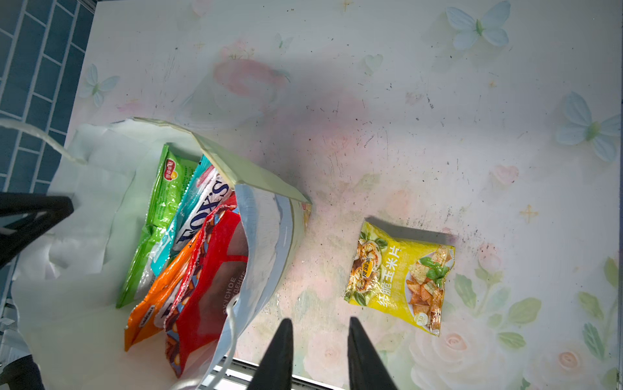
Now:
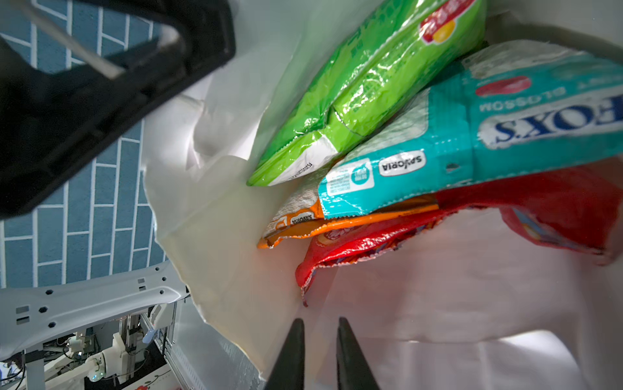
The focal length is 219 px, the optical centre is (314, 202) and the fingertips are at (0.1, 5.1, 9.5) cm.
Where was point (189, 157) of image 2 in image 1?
[47, 269]
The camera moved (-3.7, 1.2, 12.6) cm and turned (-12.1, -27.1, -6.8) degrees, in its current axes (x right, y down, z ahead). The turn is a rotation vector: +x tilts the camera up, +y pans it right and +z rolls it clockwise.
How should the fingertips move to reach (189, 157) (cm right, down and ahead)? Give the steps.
Same point in image 1: (47, 269)
Lens distortion: small, but non-square pixels can throw off triangulation
Depth by eye ≈ 10.5 cm
Right of the camera ≈ -6.0 cm
Down from the camera ≈ -2.0 cm
From the fingertips = (right, down, depth) − fingertips = (-6.0, -2.0, 10.5) − (0.1, 5.1, 9.5) = (-6.1, -7.1, 1.0) cm
Would closing now pinch that exact spot? no
